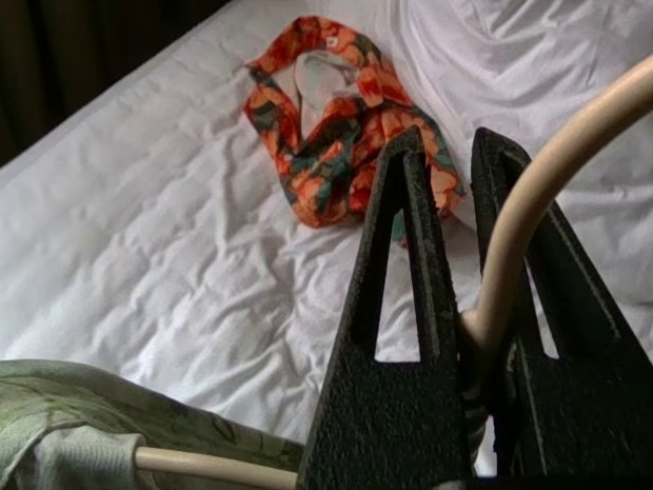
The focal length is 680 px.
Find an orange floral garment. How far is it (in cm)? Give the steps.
Position in the image: (325, 161)
Opposite edges: (275, 164), (408, 98)
Size in pixels = sqrt((408 - 275)^2 + (164 - 98)^2) = 148 px
Real size: about 21.9 cm
Depth = focal length * real size / size in pixels = 680 * 21.9 / 148 = 100.6 cm
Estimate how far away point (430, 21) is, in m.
1.006
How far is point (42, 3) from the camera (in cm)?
158.4
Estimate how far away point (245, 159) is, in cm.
101.4
